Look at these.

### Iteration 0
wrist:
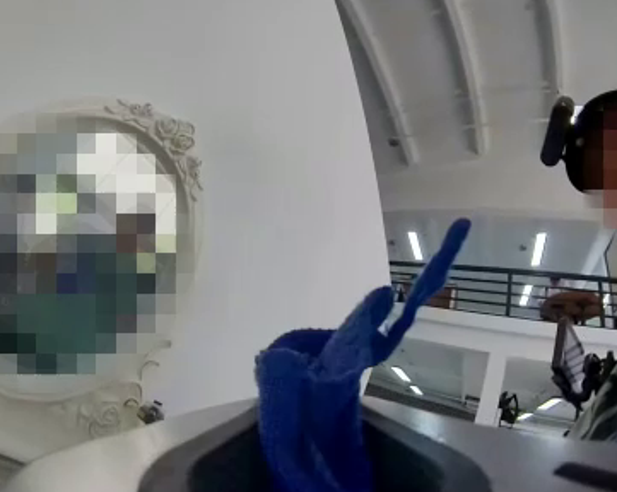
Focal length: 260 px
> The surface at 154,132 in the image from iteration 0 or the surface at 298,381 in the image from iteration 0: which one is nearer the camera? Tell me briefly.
Pretty sure it's the surface at 298,381 in the image from iteration 0.

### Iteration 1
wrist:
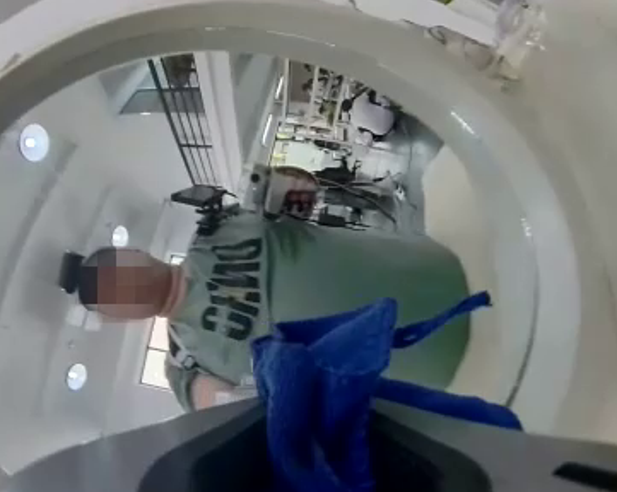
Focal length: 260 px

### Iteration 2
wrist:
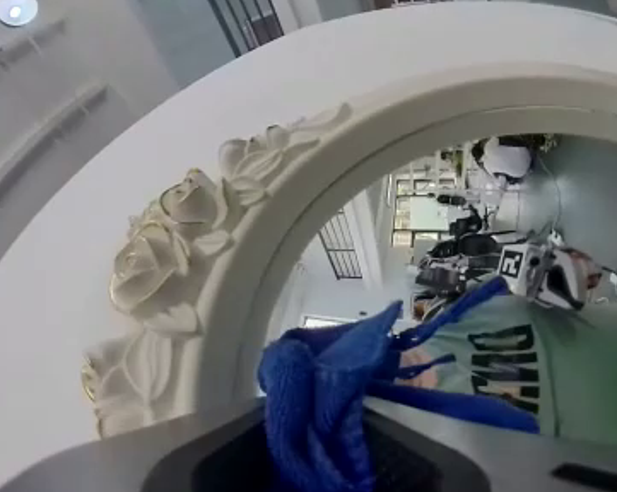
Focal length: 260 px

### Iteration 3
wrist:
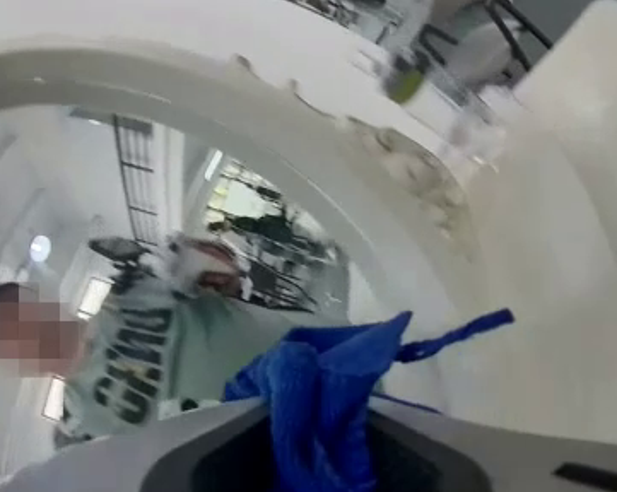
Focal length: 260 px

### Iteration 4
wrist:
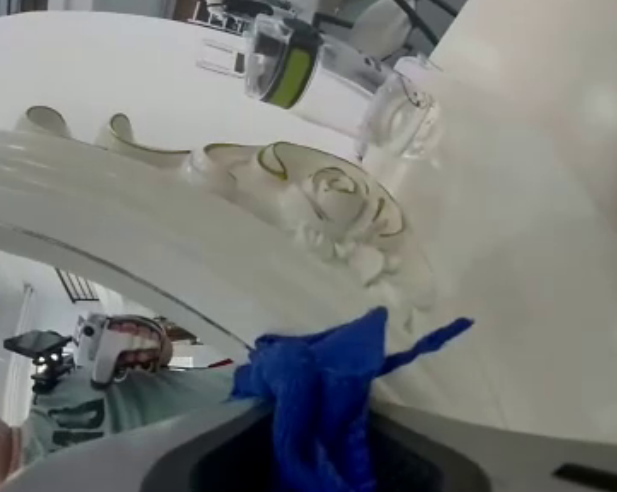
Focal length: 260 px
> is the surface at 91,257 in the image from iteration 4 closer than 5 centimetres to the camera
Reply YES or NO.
NO
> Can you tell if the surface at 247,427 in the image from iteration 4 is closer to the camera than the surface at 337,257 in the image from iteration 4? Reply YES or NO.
YES
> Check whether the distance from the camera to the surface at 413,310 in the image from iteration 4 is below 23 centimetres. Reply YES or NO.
YES
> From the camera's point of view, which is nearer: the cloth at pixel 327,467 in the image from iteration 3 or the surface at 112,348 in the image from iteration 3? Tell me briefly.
The nearer one is the cloth at pixel 327,467 in the image from iteration 3.
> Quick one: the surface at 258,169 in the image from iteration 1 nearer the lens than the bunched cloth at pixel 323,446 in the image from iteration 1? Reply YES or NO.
NO
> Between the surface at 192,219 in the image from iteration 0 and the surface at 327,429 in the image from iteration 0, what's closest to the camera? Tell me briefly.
Looks like the surface at 327,429 in the image from iteration 0.
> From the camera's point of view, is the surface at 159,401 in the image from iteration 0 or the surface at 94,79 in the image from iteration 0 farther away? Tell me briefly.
It's the surface at 159,401 in the image from iteration 0.
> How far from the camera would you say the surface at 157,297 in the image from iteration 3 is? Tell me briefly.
Depth: 48.1 centimetres.
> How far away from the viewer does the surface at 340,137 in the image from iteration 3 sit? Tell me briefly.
Maybe 21.8 centimetres.
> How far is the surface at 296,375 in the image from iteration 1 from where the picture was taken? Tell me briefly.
It's about 8.3 centimetres away.
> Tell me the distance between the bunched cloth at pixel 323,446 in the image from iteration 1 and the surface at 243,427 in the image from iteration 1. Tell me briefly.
Roughly 3.1 centimetres in a straight line.
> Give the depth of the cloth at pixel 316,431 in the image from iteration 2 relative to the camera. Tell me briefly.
I'd estimate 7.9 centimetres.
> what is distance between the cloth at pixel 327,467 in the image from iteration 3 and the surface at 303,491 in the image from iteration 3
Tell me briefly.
roughly 1.3 centimetres
